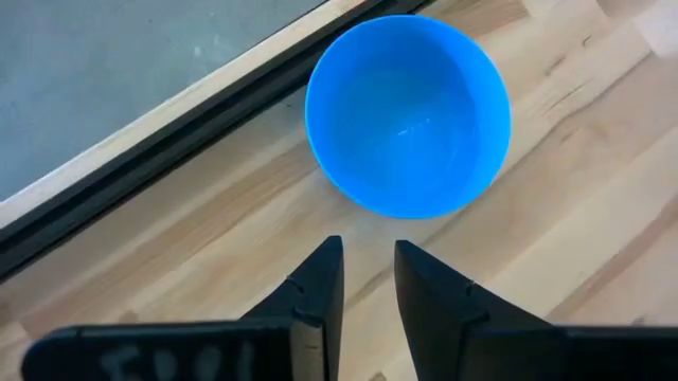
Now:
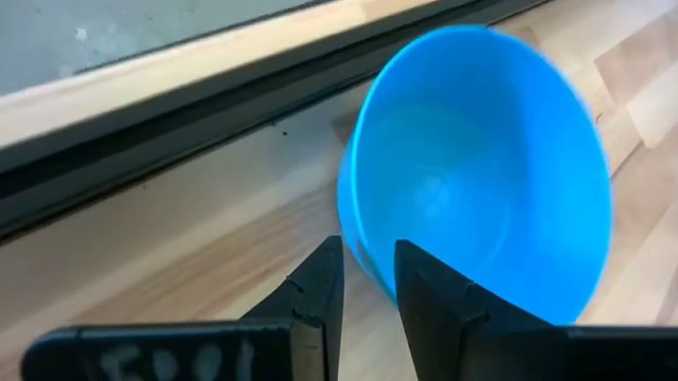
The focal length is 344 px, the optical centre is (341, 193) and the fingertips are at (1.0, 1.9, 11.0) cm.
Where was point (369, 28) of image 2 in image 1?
[337, 21]
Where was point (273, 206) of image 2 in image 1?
[277, 155]
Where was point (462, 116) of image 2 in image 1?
[410, 72]
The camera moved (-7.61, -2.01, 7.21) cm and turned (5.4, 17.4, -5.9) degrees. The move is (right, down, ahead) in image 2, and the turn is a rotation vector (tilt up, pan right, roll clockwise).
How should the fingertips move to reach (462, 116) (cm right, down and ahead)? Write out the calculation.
Match in image 1: (410, 72)
Lens distortion: small
With the camera's turn undone = (410, 72) rotated by (-5.4, -17.4, 5.9) degrees = (314, 111)
Parallax in x = 314 - 462 = -148 px
Pixels from centre = 314 - 341 = -27 px
Depth = (focal length * move right - pixels from centre * move ahead) / parallax = (344 * (-7.61) - (-27) * 7.21) / (-148) = (-2617.84 - (-194.67)) / (-148) = -2423.17 / (-148) = 16.4 cm
Right of the camera = (x - centre x) * depth / focal length = (462 - 341) * 16.4 / 344 = 5.8 cm
Down from the camera = (y - centre y) * depth / focal length = (116 - 193) * 16.4 / 344 = -3.7 cm
Offset = (right, down, depth) - fingertips = (5.8, -3.7, 16.4) - (1.0, 1.9, 11.0) = (4.8, -5.6, 5.4) cm
Is that point where the fingertips would close? no
